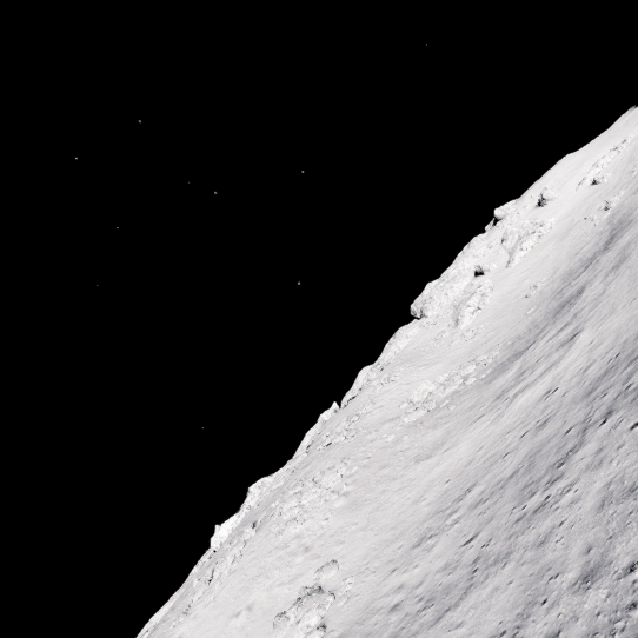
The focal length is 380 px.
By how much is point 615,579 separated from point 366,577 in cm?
1248

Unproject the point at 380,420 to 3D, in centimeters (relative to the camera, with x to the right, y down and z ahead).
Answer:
(605, 994, 3601)

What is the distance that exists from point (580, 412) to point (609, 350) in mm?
4263

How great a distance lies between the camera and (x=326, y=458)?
119 ft

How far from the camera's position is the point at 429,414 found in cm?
2980

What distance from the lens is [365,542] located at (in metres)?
20.0

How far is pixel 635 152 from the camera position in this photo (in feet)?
180

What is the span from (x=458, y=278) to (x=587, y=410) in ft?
202

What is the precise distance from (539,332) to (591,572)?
2373 cm

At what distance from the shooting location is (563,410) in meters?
15.5

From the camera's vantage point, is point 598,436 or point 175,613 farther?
point 175,613

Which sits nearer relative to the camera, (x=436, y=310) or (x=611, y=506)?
(x=611, y=506)

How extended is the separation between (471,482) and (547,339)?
521 inches

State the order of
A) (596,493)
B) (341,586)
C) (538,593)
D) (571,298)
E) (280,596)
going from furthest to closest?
1. (571,298)
2. (280,596)
3. (341,586)
4. (596,493)
5. (538,593)

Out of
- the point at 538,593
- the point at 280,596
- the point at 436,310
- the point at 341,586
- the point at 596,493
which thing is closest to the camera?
the point at 538,593

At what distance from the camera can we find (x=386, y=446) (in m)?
29.3

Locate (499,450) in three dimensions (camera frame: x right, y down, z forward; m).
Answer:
(8.55, 6.22, 17.41)

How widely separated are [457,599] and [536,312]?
31.0 meters

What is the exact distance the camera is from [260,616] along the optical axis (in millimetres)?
20955

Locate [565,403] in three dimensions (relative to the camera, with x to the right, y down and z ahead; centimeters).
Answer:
(1053, 362, 1580)

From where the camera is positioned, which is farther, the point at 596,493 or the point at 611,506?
the point at 596,493

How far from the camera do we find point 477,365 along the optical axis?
33.7m

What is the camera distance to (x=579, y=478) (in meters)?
11.1
